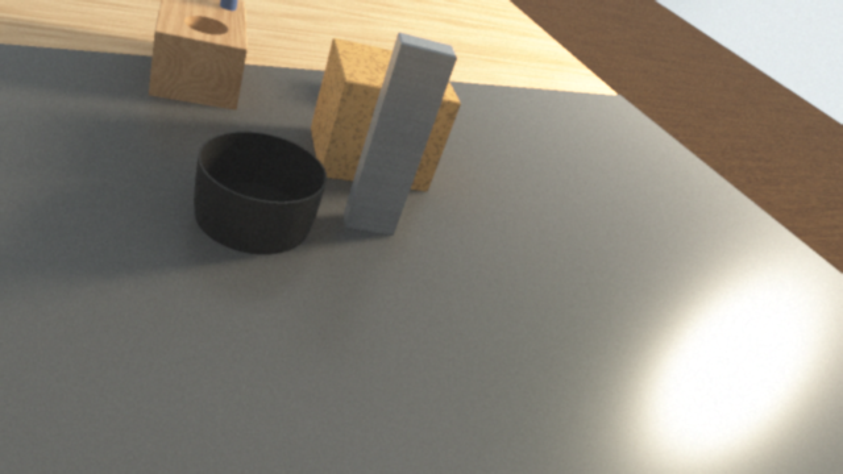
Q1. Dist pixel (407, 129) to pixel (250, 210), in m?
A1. Roughly 0.086 meters.

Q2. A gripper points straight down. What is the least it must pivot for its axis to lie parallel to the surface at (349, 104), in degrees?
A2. Roughly 0 deg.

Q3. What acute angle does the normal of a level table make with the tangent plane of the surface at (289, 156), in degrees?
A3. Roughly 1 deg.

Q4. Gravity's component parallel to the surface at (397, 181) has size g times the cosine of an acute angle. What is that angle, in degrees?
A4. Roughly 0 deg.

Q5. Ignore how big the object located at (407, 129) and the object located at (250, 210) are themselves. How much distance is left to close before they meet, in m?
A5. Roughly 0.017 meters.

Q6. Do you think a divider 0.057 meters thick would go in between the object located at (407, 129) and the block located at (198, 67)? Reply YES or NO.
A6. YES.

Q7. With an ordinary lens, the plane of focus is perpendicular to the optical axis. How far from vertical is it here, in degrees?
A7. Roughly 34 deg.

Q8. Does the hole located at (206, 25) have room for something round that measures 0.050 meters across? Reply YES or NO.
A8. NO.

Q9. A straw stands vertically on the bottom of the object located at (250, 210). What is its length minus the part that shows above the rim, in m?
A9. Roughly 0.031 meters.

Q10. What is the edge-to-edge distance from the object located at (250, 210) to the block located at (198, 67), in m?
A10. Roughly 0.081 meters.

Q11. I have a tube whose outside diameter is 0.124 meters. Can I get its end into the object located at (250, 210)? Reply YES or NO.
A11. NO.

